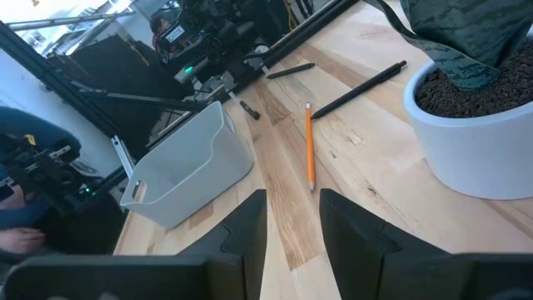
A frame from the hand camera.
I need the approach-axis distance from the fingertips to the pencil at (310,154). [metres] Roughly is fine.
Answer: Approx. 0.22 metres
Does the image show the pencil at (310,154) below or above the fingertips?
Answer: Above
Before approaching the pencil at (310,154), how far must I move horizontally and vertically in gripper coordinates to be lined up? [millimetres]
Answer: Right by 41 millimetres; down by 68 millimetres
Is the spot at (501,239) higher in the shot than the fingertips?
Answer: No
